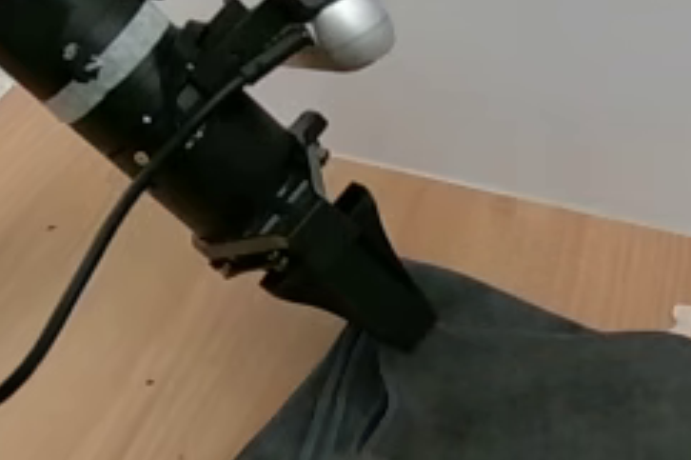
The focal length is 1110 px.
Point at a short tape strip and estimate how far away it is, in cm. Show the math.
Pixel: (144, 32)
Edges: (57, 117), (160, 14)
Apparent size = √((160 - 57)² + (117 - 14)²) = 146 px
Actual size ≈ 5.2 cm
Depth = focal length × actual size / apparent size = 1110 × 5.2 / 146 = 39.5 cm
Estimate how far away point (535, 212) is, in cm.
63.4
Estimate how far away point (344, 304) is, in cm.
44.1
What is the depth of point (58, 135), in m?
0.67
